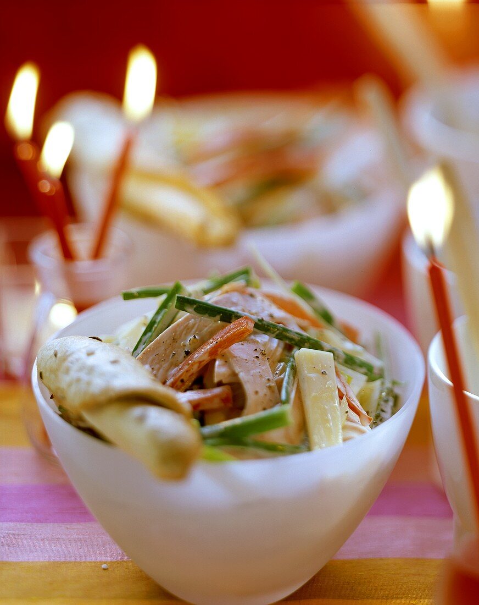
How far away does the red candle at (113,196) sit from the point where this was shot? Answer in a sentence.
Looking through the camera, the red candle at (113,196) is about 47.1 centimetres away.
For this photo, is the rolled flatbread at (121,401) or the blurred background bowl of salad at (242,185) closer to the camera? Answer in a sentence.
Measured from the camera, the closer of the rolled flatbread at (121,401) and the blurred background bowl of salad at (242,185) is the rolled flatbread.
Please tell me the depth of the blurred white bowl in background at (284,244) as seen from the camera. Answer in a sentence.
Along the camera's viewing axis, the blurred white bowl in background at (284,244) is 50.7 centimetres out.
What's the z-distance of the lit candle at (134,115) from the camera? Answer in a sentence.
The distance from the camera to the lit candle at (134,115) comes out to 48.3 centimetres.
